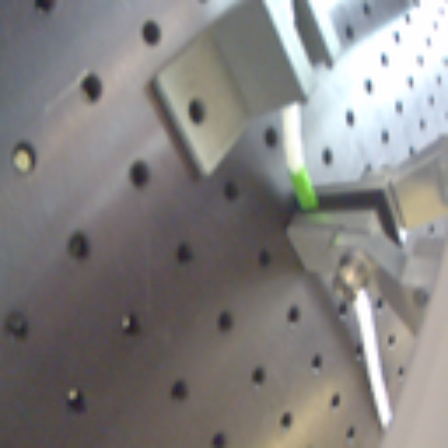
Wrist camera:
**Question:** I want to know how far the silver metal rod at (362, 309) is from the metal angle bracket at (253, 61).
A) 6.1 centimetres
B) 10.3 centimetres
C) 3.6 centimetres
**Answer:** B)

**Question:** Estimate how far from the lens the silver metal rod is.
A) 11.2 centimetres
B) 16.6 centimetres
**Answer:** B)

